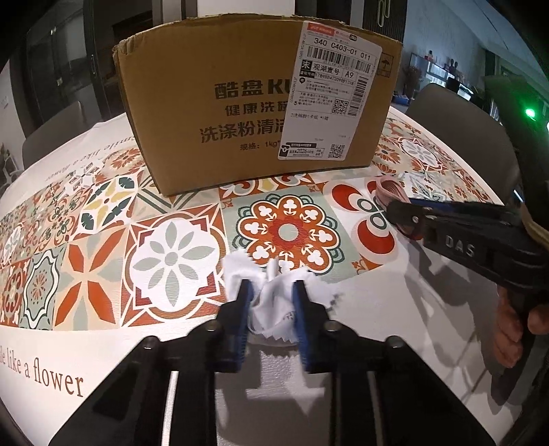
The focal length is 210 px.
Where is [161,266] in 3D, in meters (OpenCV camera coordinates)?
(-0.080, 0.024, 0.137)

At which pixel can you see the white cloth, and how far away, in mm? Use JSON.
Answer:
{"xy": [275, 298], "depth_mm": 116}

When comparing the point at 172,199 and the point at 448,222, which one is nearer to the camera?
the point at 448,222

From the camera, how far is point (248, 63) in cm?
10.7

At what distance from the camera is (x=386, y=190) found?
16.7 centimetres

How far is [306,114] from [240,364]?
17.2 centimetres

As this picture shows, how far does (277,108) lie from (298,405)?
0.641 feet

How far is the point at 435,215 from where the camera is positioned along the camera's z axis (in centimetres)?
10.0

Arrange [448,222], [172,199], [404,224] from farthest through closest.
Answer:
[172,199] > [404,224] > [448,222]

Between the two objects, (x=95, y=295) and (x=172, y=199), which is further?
(x=172, y=199)

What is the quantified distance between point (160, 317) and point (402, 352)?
0.435 feet

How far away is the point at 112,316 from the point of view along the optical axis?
0.110 metres

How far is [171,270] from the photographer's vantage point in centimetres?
13.6

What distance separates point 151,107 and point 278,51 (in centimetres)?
9.6

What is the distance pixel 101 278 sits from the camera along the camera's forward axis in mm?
127

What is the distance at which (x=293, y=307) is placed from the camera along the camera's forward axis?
0.112m

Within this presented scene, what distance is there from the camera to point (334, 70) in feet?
0.396

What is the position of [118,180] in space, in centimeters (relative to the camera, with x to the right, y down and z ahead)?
(-18.9, -6.5, 20.5)
